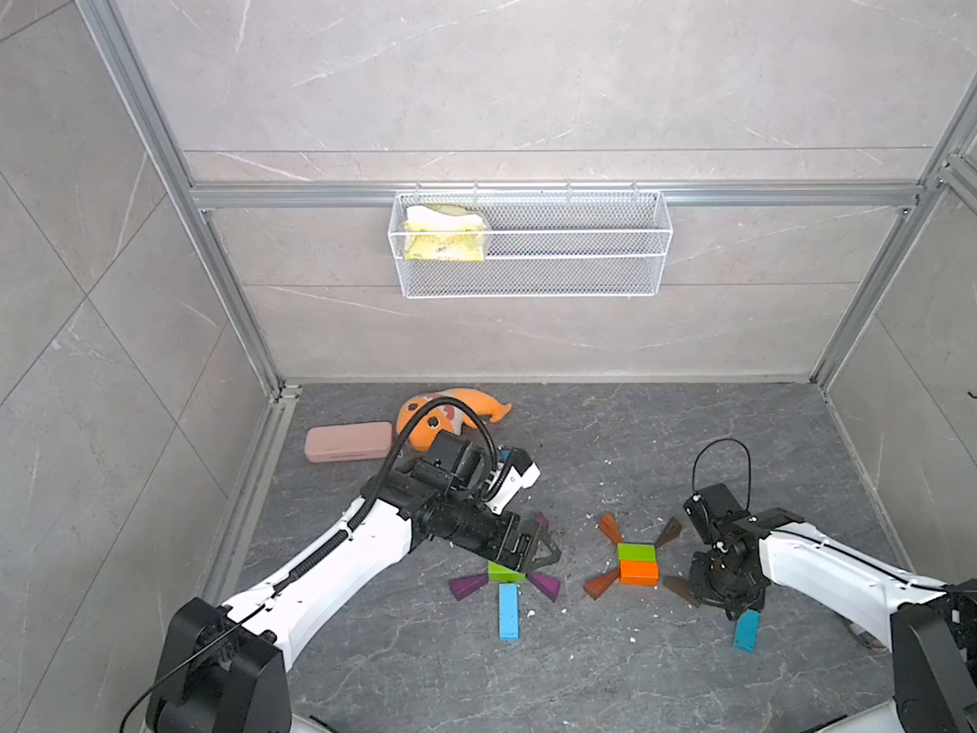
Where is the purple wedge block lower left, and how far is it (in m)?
(461, 586), 0.919 m
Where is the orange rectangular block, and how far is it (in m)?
(632, 573), 0.917 m
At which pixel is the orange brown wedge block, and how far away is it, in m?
(607, 524), 0.988 m
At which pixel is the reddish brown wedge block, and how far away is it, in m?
(596, 586), 0.912 m
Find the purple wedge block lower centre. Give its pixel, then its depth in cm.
(551, 587), 92.0 cm
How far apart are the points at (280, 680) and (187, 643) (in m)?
0.076
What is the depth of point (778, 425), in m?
1.163
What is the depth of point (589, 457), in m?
1.106
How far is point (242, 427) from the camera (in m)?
1.176
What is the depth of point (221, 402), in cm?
105.5
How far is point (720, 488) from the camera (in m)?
0.761
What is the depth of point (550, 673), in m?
0.852
